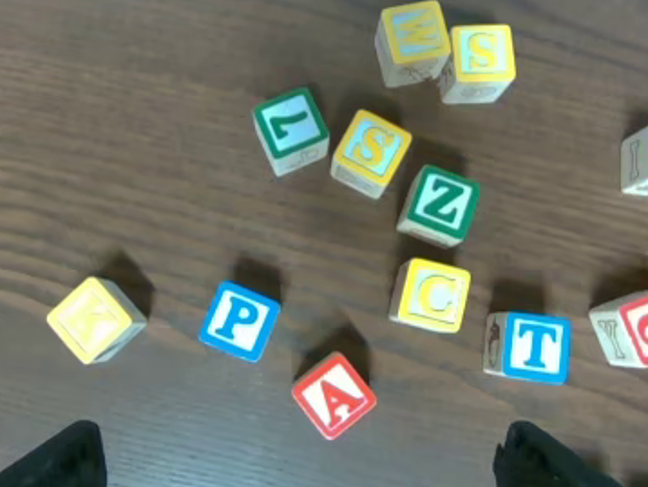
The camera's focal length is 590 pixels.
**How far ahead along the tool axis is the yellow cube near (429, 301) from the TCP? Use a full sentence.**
Projected onto the approach axis, the distance from the fingertips to the yellow cube near (429, 301) comes to 0.168m.

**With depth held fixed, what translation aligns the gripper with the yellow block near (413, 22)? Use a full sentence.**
Lining the jaws up with the yellow block near (413, 22) requires a translation of 0.060m to the right and 0.044m up.

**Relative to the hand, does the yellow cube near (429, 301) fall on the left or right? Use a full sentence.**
To bring the tool in line with the yellow cube near (429, 301), nudge it right.

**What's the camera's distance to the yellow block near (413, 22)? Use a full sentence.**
The yellow block near (413, 22) is at a depth of 0.296m.

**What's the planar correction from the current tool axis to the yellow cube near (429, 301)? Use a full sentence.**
To center the yellow cube near (429, 301) on the tool axis, the gripper moves 0.063m to the right and 0.072m down.

